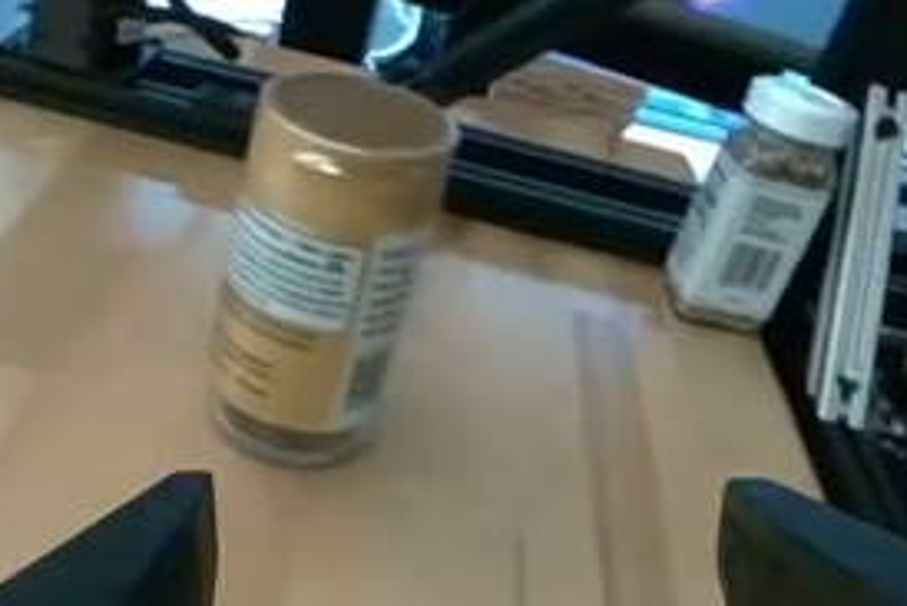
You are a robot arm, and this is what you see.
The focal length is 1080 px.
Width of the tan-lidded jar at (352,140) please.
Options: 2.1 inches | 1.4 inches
2.1 inches
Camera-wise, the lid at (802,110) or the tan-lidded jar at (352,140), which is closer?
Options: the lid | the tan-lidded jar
the tan-lidded jar
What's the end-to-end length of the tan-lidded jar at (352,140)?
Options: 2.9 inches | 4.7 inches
4.7 inches
